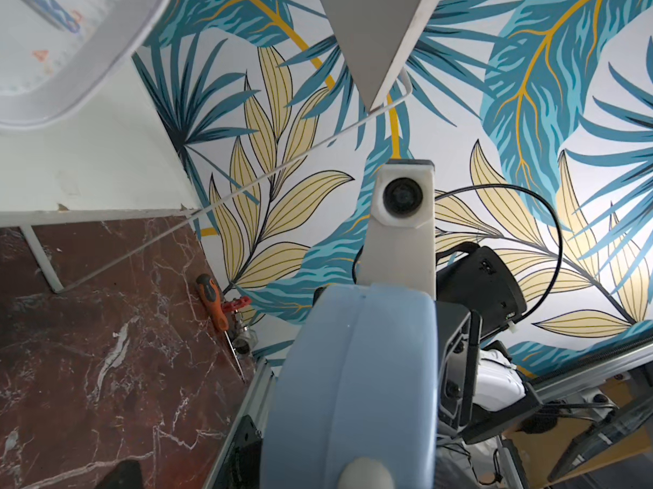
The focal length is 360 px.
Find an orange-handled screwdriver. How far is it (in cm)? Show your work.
Pixel: (211, 297)
Opposite edges: (203, 273), (223, 331)
Size in pixels = √((223 - 203)² + (331 - 273)²) = 61 px
Physical size ≈ 10.2 cm
Depth = focal length · physical size / size in pixels = 360 · 10.2 / 61 = 60.2 cm
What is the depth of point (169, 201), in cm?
26.3
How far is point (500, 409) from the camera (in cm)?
47.3
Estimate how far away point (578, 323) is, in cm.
72.2
